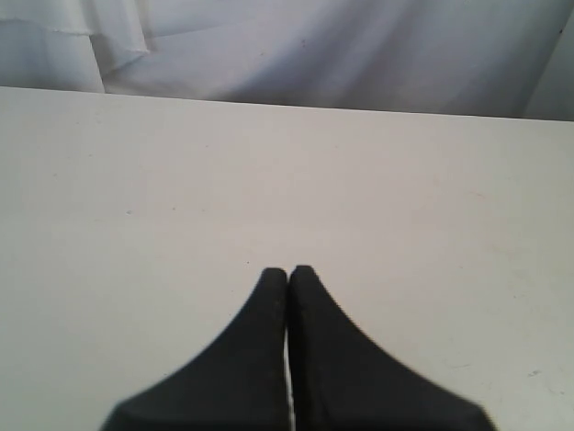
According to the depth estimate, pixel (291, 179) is 509 millimeters from the camera.
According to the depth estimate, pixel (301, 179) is 510 millimeters from the camera.
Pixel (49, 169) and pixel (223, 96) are 428 millimeters apart.
